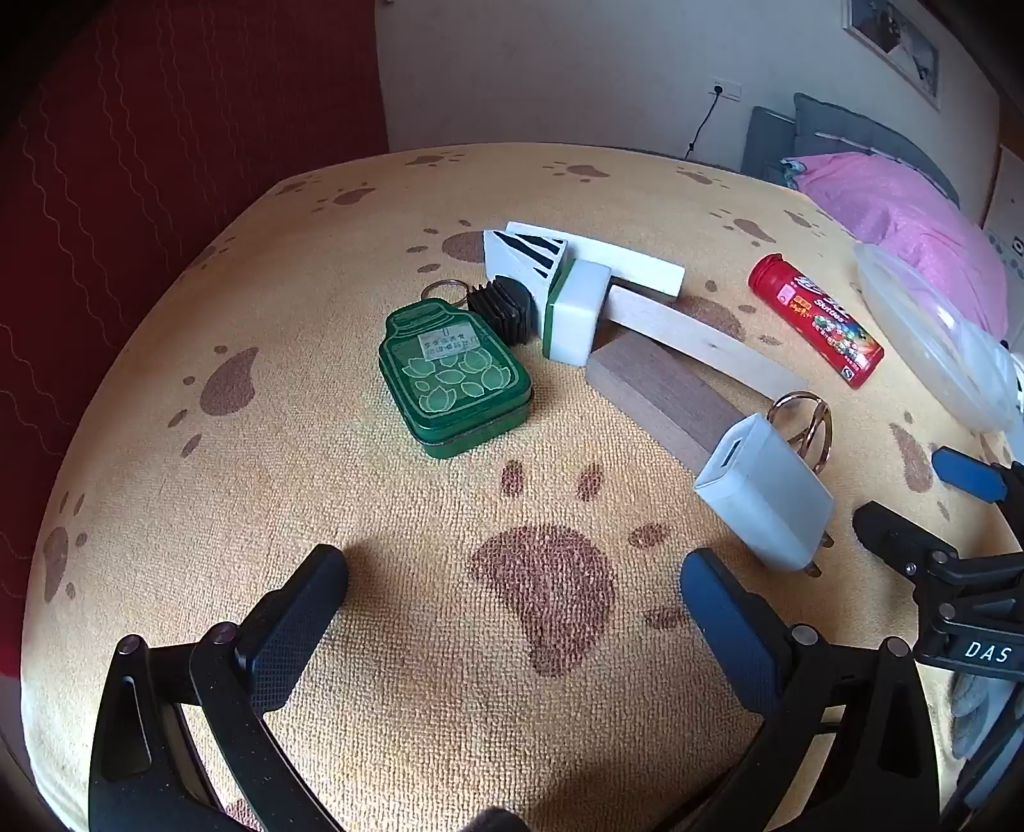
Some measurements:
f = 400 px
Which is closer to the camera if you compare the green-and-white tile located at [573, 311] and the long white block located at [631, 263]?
The green-and-white tile is nearer.
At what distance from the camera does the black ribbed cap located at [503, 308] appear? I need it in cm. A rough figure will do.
Roughly 15 cm.
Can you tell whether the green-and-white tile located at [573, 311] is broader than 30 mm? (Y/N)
N.
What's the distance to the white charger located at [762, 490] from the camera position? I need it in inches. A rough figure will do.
Roughly 4 in from the viewpoint.
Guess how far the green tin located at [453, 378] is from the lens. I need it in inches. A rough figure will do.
Close to 5 in.
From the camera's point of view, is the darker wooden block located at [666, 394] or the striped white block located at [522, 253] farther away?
The striped white block, I'd say.
